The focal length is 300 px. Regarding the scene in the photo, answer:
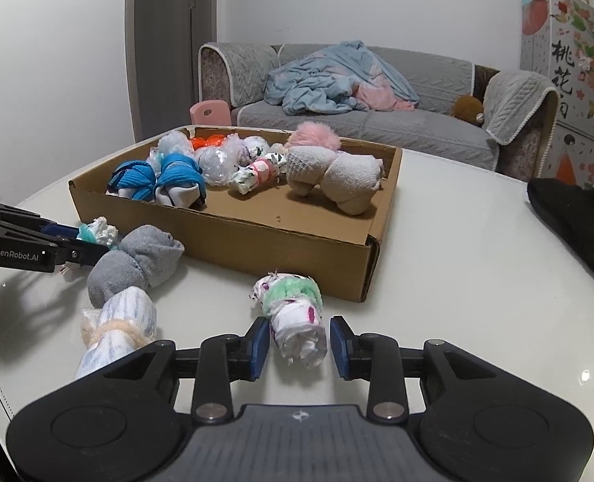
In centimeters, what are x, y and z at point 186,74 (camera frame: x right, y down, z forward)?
(-82.9, -126.6, 189.8)

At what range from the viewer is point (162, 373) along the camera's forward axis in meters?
0.070

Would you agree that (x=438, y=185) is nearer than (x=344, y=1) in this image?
Yes

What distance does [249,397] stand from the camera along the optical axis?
0.444ft

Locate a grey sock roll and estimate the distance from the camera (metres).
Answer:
[132, 265], 0.170 metres

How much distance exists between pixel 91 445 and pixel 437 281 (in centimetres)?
22.9

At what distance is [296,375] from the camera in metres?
0.147

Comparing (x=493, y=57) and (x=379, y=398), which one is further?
(x=493, y=57)

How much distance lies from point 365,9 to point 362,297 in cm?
193.7

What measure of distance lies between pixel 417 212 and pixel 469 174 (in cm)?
21.2

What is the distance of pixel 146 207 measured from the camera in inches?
8.43

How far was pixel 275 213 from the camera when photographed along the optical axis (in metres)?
0.284

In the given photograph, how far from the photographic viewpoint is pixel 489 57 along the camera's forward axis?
1252 mm

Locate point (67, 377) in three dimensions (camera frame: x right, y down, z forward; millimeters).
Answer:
(-143, 82, 130)

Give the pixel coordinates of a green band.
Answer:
(293, 290)

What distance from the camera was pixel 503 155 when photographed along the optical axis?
3.174 ft

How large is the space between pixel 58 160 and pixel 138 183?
1.227 metres

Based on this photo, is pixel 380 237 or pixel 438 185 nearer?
pixel 380 237

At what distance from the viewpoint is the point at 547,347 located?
0.480 ft

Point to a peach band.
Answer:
(117, 325)

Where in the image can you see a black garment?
(583,222)
